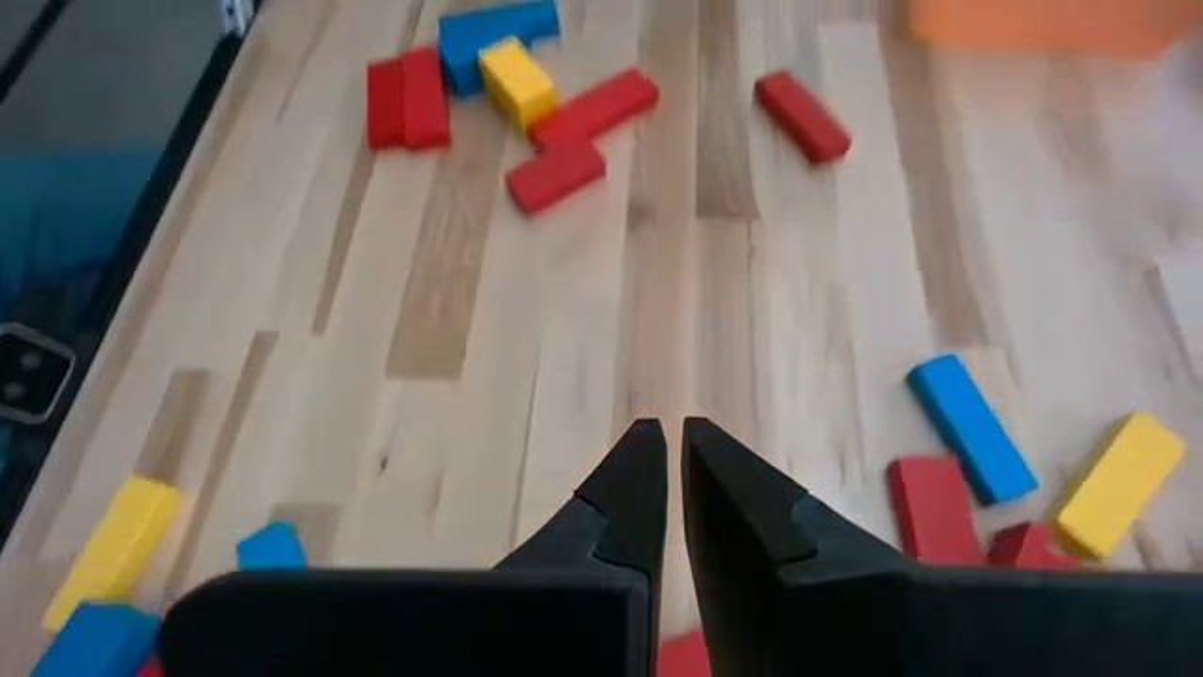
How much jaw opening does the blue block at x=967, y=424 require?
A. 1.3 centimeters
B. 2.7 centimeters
B
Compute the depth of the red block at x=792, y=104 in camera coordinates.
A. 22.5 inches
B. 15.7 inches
B
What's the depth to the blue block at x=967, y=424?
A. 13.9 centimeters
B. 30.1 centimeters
B
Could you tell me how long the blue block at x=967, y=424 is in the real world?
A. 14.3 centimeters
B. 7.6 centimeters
B
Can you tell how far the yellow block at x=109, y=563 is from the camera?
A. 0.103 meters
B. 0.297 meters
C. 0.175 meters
B
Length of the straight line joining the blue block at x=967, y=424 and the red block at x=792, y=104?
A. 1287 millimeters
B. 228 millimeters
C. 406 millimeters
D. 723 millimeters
B
